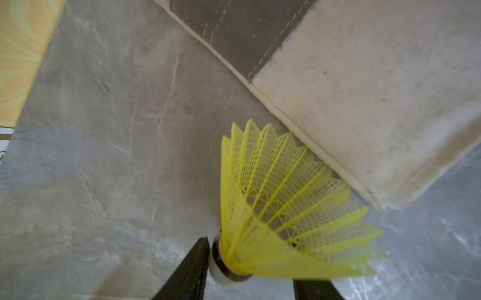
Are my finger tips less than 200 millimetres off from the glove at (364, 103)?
Yes.
